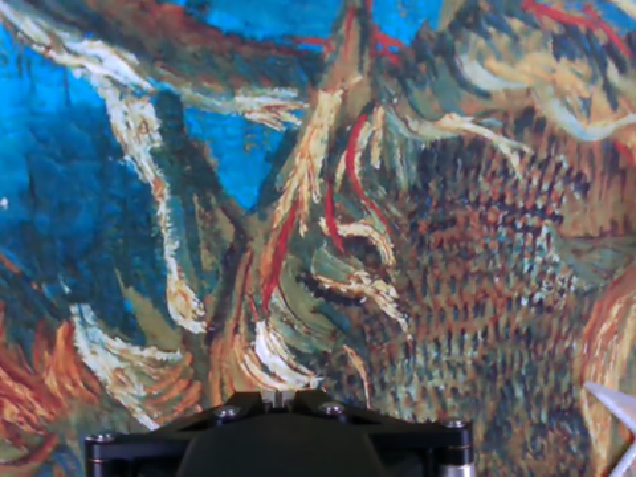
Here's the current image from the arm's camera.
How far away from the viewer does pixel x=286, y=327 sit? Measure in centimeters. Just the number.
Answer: 29.1
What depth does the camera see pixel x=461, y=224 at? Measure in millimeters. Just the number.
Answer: 316
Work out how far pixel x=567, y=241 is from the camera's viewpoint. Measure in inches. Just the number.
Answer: 13.3
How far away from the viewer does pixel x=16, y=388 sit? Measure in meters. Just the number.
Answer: 0.255
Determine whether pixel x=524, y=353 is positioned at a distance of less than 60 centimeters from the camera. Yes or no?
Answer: Yes.
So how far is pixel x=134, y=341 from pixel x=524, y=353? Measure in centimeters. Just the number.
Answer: 20.7
